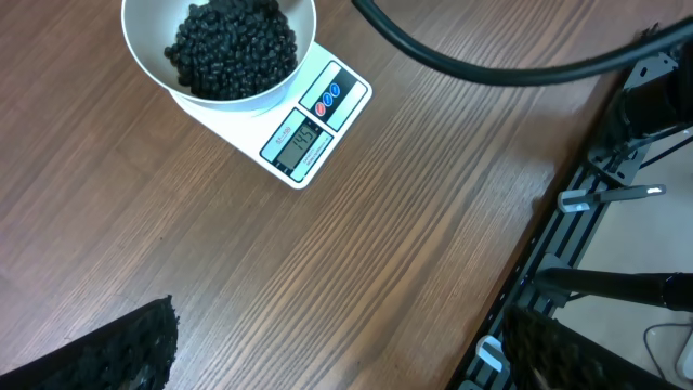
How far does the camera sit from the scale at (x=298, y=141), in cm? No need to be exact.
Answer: 39
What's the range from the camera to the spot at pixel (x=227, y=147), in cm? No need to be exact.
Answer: 40
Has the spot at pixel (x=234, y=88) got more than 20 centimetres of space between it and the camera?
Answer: Yep
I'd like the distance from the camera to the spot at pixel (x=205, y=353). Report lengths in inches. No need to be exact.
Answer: 14
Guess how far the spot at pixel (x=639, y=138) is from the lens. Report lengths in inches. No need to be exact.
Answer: 17
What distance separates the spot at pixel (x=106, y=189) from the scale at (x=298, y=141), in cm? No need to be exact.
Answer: 21
